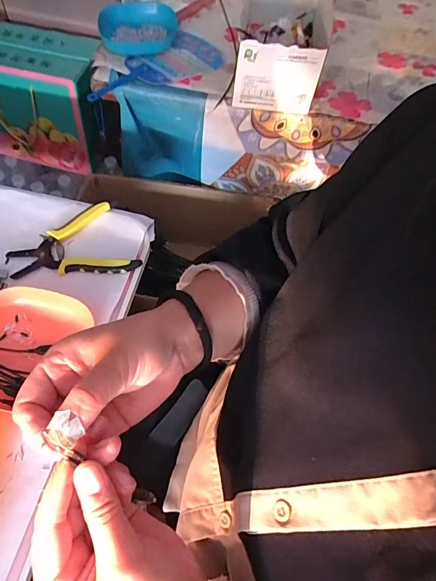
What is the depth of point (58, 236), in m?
0.492
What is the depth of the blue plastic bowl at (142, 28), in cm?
69.4
